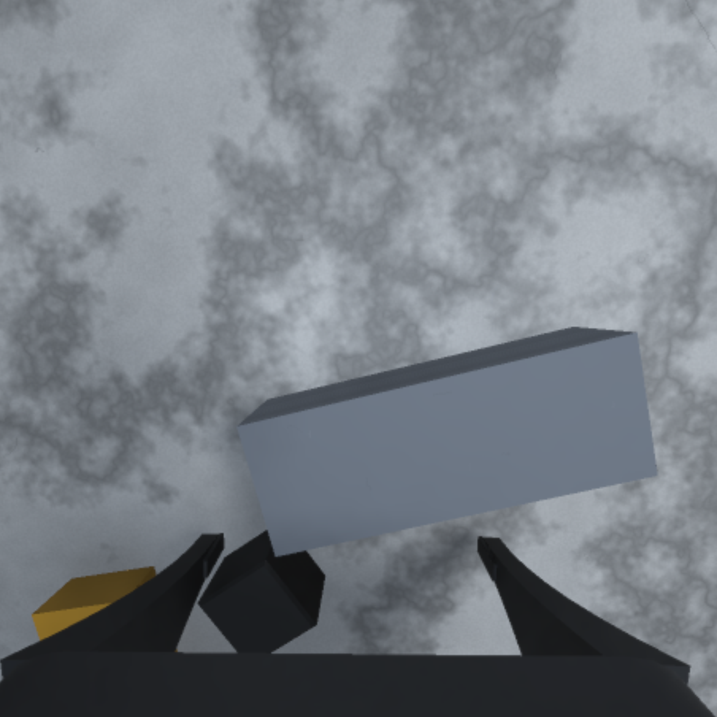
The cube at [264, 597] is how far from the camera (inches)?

About 4.6 inches

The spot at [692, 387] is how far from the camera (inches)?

About 5.2 inches

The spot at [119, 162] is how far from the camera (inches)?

About 5.1 inches

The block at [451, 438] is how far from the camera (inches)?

About 4.1 inches

